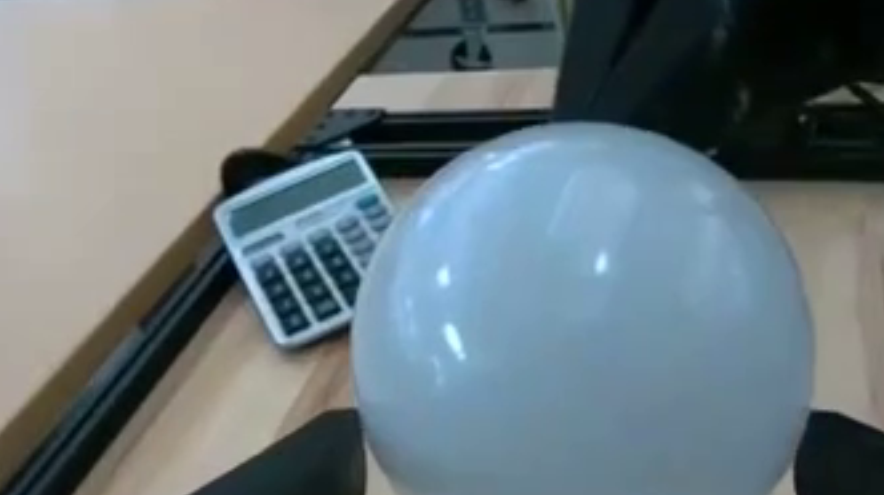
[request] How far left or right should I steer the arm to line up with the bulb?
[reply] 0.2 centimetres left.
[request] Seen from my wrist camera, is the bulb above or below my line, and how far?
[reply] 1.8 centimetres up.
